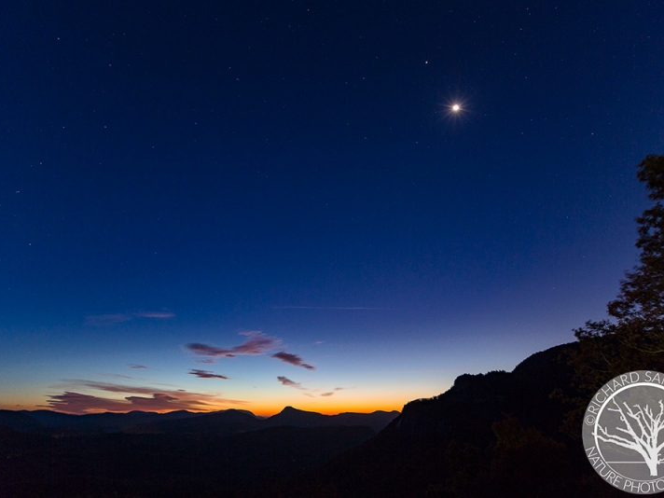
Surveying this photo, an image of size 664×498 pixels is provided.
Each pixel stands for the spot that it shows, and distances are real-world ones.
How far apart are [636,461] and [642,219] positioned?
9.03m

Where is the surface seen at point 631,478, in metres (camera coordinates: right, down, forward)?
(11.42, 8.61, 11.87)

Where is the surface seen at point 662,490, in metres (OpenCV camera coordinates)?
(11.37, 8.17, 10.70)

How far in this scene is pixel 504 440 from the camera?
107ft

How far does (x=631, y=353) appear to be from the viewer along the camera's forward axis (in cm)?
1105

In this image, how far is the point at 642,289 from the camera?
35.7 feet

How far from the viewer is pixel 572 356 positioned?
42.1 ft

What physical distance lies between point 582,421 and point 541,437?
2724cm

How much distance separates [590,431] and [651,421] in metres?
1.96

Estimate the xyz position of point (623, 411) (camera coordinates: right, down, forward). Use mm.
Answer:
(11028, 6055, 11794)

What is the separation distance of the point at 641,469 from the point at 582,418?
89.2 inches

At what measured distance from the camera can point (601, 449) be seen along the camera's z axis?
1244 centimetres

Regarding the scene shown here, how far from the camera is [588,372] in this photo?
12.5 meters

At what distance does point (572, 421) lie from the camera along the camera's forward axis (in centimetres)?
1266

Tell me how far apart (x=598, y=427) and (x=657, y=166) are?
982 centimetres

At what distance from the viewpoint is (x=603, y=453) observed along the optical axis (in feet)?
40.7

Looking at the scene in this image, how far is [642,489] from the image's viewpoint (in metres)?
11.7

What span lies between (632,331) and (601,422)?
13.3ft
